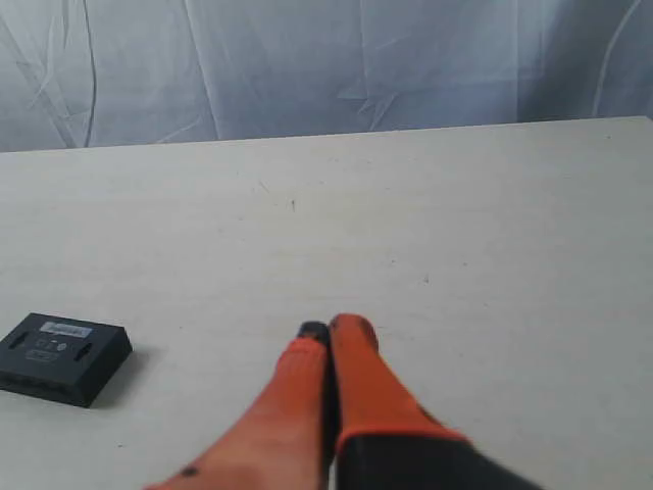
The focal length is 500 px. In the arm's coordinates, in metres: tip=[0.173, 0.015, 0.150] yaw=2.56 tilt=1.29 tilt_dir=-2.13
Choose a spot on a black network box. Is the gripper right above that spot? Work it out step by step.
Black network box: pixel (57, 359)
Spot straight below the gripper: below the picture
Offset right in the picture ≈ -0.182 m
Offset up in the picture ≈ 0.138 m
Picture right, in the arm's axes = (cos(yaw), sin(yaw)) = (cos(2.56), sin(2.56)) = (-0.836, 0.549)
Picture up, in the arm's axes = (-sin(yaw), cos(yaw)) = (-0.549, -0.836)
Move = offset right × picture right + offset up × picture up = -0.182 × (-0.836, 0.549) + 0.138 × (-0.549, -0.836) = (0.076, -0.215) m
New position = tip + move = (0.173, 0.015) + (0.076, -0.215) = (0.249, -0.200) m
Length of the move = √(0.076² + (-0.215)²) = 0.228 m
Lined up (within 0.02 m)? 0.228 ≥ 0.02, so no
